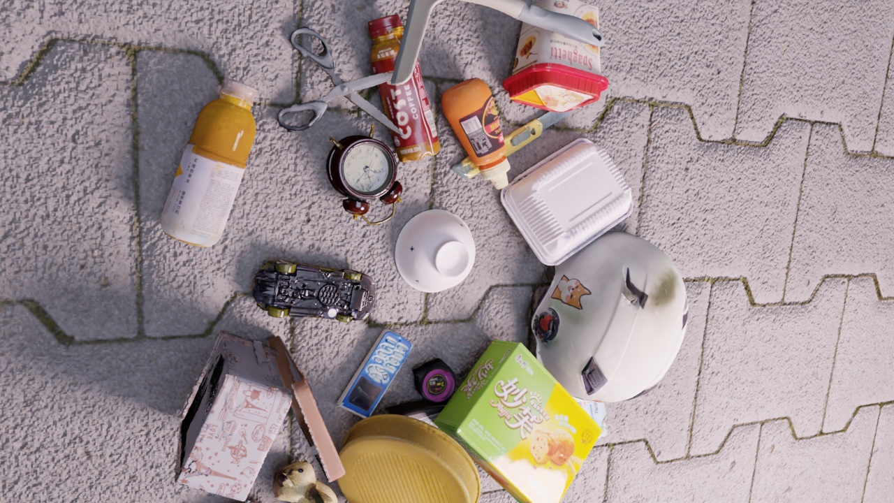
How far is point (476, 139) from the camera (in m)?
0.818
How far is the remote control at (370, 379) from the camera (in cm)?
88.1
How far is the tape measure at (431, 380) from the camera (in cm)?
91.3
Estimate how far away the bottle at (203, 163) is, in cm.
72.6
